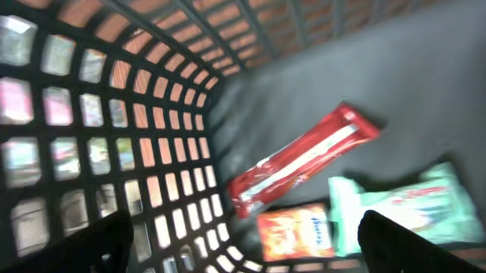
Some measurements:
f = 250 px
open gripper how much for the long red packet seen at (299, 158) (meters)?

0.043 m.

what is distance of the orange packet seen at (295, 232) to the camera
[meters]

0.257 m.

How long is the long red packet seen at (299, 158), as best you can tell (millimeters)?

173 mm.

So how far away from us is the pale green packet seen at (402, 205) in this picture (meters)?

0.221 m.

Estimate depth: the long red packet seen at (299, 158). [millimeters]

259 mm.

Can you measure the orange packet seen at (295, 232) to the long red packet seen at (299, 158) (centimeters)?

7.7 cm.

